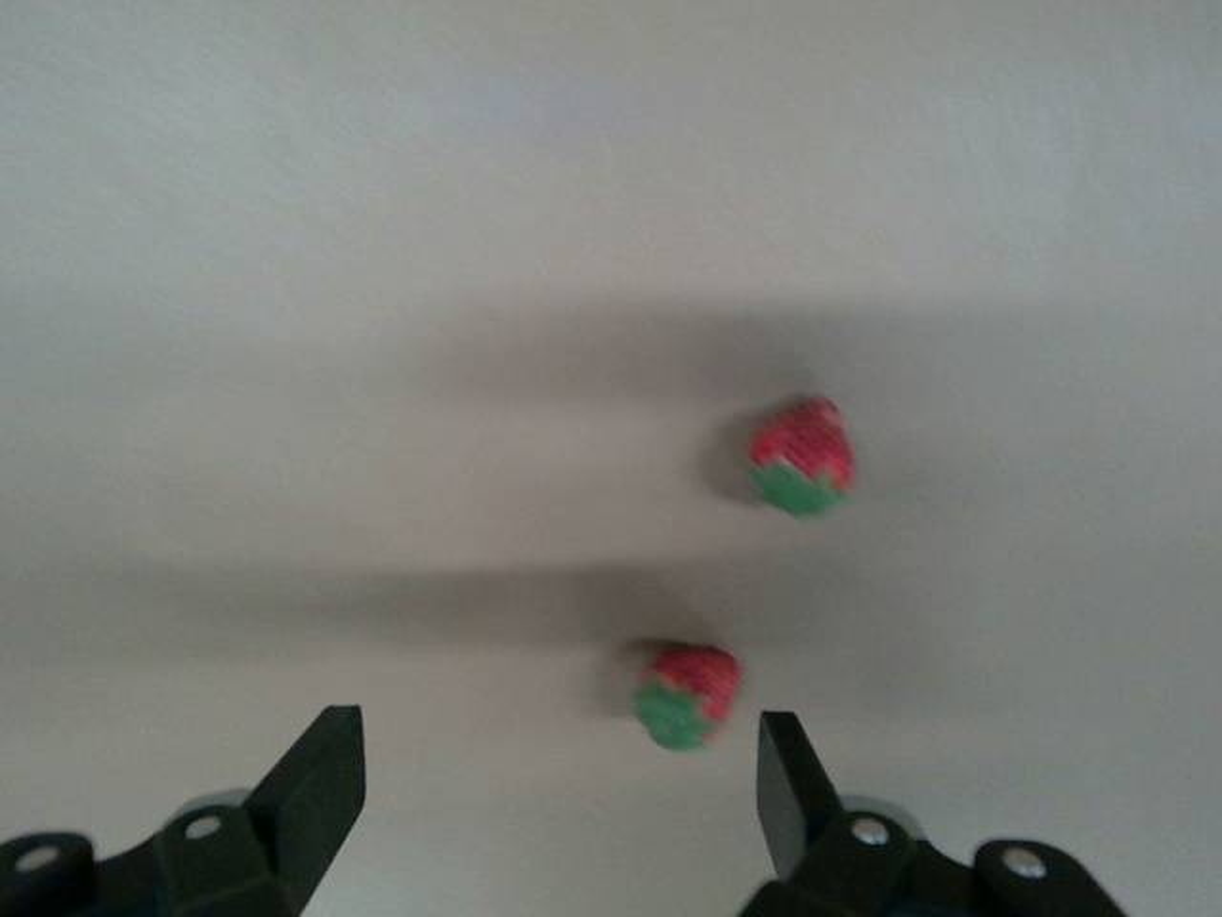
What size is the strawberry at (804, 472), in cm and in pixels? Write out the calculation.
Physical size ≈ 3.3 cm
Endpoints: (786, 411), (817, 514)
Size in the image = √((817 − 786)² + (514 − 411)²) = 108 px
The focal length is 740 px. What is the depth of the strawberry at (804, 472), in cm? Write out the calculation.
Distance from the camera = focal length × physical size ÷ size in the image = 740 × 3.3 ÷ 108 = 22.6 cm
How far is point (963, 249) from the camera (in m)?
0.226
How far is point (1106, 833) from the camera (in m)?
0.304
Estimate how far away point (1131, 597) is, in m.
0.270
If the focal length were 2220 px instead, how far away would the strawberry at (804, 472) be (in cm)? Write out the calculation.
Distance from the camera = focal length × physical size ÷ size in the image = 2220 × 3.3 ÷ 108 = 67.8 cm
